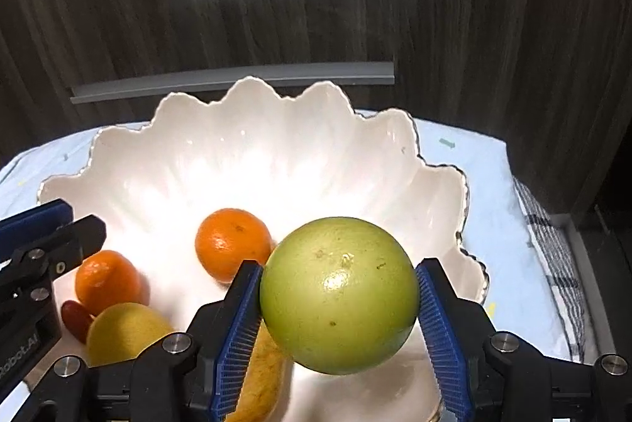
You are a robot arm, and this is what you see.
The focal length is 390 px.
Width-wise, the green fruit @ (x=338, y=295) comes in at 44 mm.
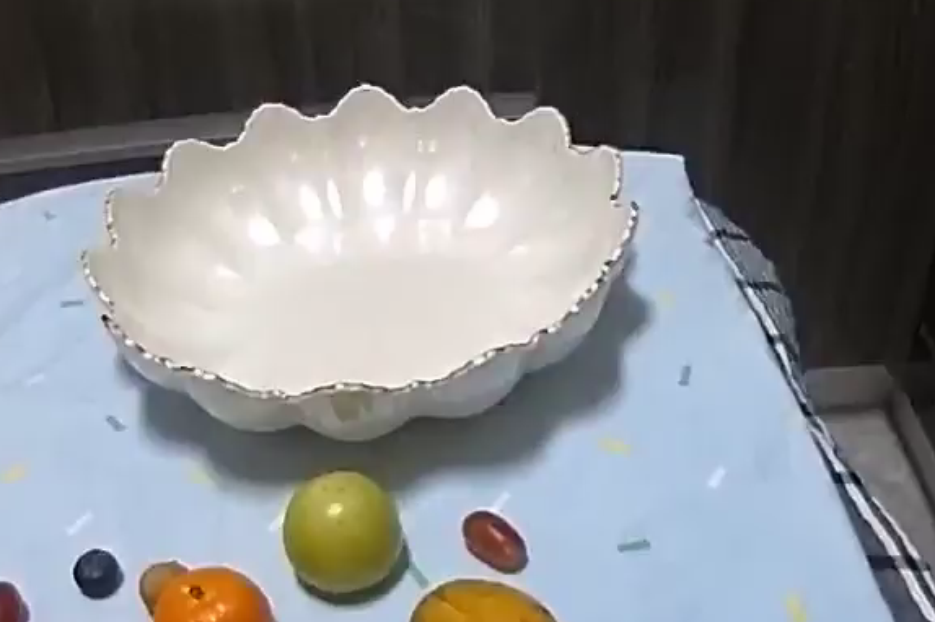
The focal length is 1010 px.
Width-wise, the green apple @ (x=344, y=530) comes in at 48 mm.
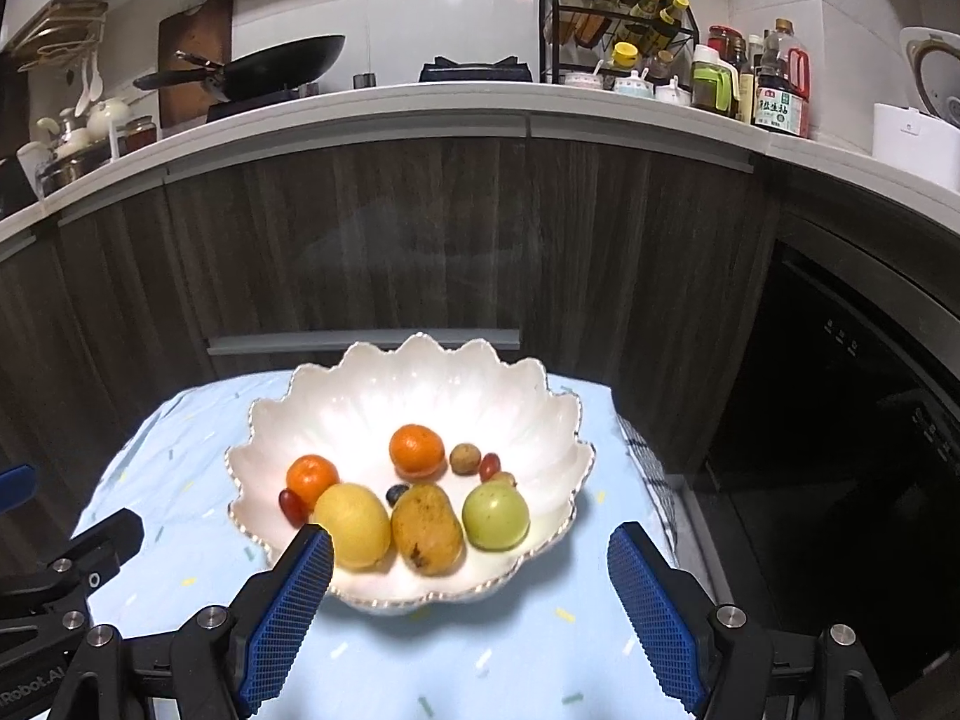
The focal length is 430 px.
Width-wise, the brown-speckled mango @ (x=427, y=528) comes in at 48 mm.
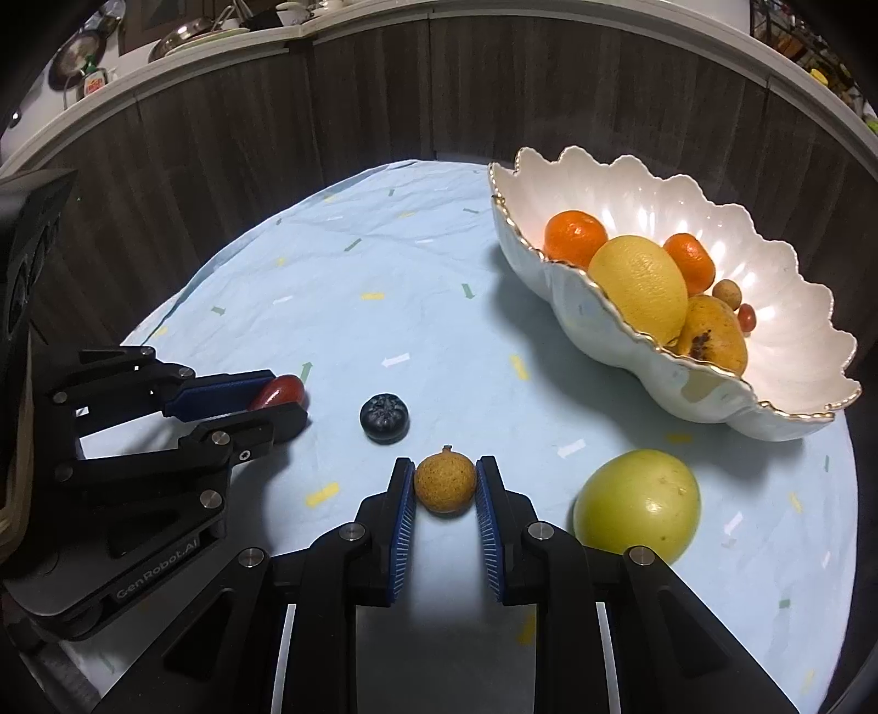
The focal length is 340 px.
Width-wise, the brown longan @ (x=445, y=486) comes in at 22 mm.
